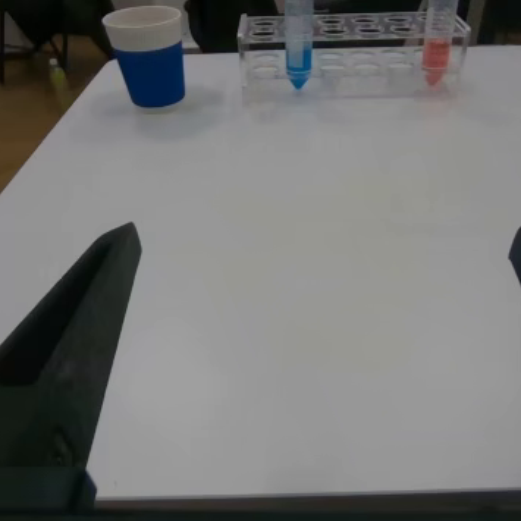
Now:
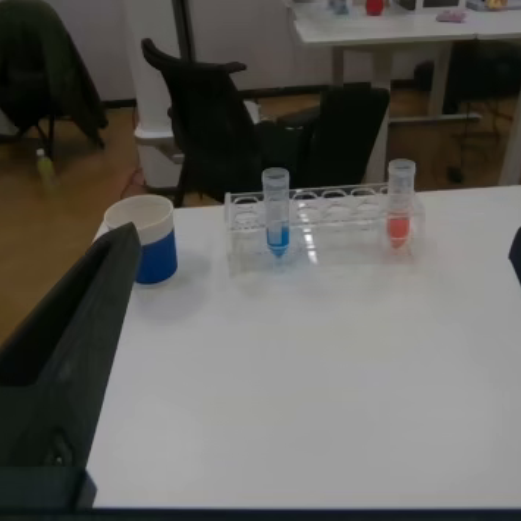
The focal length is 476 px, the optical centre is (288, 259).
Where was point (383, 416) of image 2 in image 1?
[413, 221]
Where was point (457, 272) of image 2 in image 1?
[500, 109]
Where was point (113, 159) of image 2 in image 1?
hidden
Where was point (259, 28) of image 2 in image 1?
out of view
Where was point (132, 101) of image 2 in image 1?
hidden
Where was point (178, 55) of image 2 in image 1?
out of view
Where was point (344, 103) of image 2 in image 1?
out of view
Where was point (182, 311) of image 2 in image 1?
[188, 132]
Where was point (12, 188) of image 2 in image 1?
[25, 102]
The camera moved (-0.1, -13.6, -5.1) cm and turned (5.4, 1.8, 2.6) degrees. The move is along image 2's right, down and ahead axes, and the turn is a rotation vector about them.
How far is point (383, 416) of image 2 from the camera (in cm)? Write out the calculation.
Same point in image 1: (413, 221)
Lens distortion: small
Without the rotation = (413, 221) rotated by (-5.4, -1.8, -2.6) degrees = (396, 261)
Shift in y = 261 - 416 = -155 px
Pixels from centre = 261 - 259 = 2 px
Depth = (focal length * move down - pixels from centre * move ahead) / shift = (476 * (-13.6) - 2 * (-5.1)) / (-155) = (-6473.6 - (-10.2)) / (-155) = -6463.4 / (-155) = 41.7 cm
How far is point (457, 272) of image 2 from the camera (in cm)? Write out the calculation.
Same point in image 1: (500, 109)
Lens distortion: small
Without the rotation = (500, 109) rotated by (-5.4, -1.8, -2.6) degrees = (472, 150)
Shift in y = 150 - 272 = -122 px
Pixels from centre = 150 - 259 = -109 px
Depth = (focal length * move down - pixels from centre * move ahead) / shift = (476 * (-13.6) - (-109) * (-5.1)) / (-122) = (-6473.6 - 555.9) / (-122) = -7029.5 / (-122) = 57.6 cm
